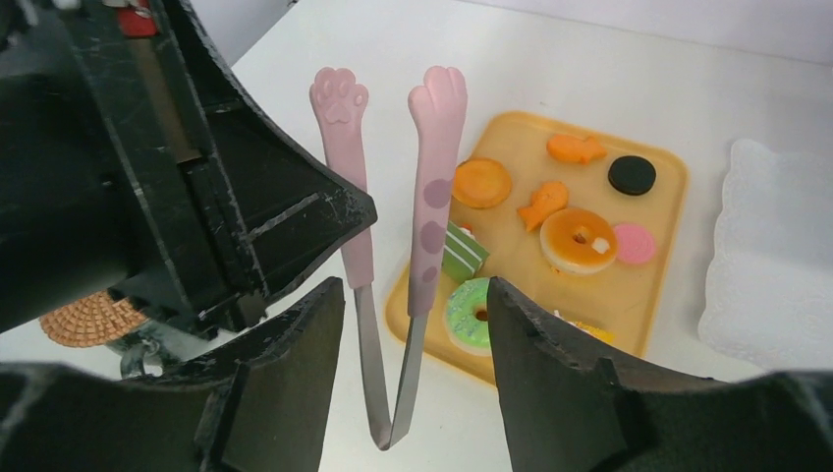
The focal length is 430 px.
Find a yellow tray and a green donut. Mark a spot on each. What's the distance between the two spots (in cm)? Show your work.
Yellow tray: pixel (608, 299), depth ~ 38.5 cm
Green donut: pixel (467, 302), depth ~ 36.5 cm
Difference in the image plane ~ 13.1 cm
Depth difference = 38.5 - 36.5 = 2.0 cm
Straight-line distance = sqrt(difference in the image plane**2 + depth difference**2) = sqrt(13.1**2 + 2.0**2) = 13.3 cm
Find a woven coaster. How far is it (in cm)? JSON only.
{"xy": [93, 320], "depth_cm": 32.3}
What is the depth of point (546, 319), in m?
0.105
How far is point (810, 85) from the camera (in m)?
0.497
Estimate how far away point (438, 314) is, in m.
0.394
